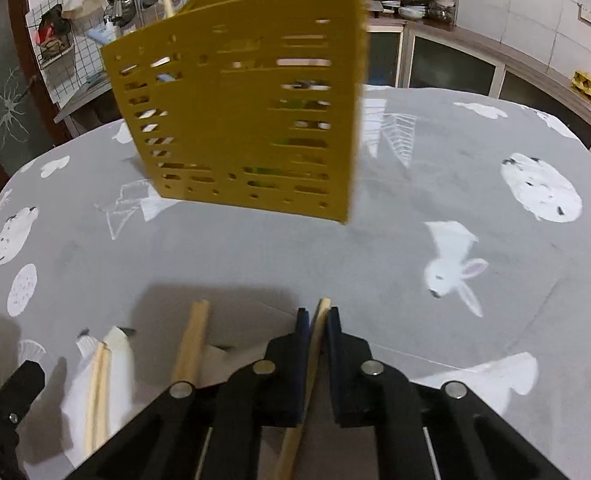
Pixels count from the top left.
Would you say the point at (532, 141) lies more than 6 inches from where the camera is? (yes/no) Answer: yes
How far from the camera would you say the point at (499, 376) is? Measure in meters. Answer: The range from the camera to the point at (499, 376) is 0.10 meters.
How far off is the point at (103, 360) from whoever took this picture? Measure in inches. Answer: The distance from the camera to the point at (103, 360) is 5 inches.
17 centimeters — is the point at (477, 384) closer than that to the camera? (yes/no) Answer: yes
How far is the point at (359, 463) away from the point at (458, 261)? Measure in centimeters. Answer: Measured point to point, the point at (359, 463) and the point at (458, 261) are 12 centimeters apart.
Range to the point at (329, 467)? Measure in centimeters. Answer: Seen from the camera, the point at (329, 467) lies at a depth of 8 centimeters.
